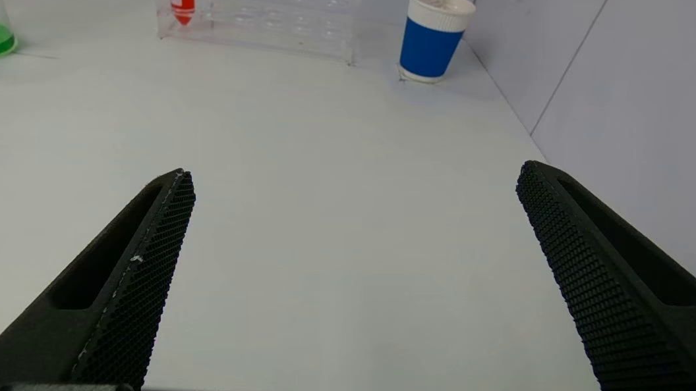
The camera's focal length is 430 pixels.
Q: What's the depth to the point at (307, 247)?
A: about 11.5 inches
Q: Say the depth of the point at (153, 60).
A: about 17.7 inches
Q: Quick one: the point at (421, 120) or the point at (575, 296), which is farther out from the camera?
A: the point at (421, 120)
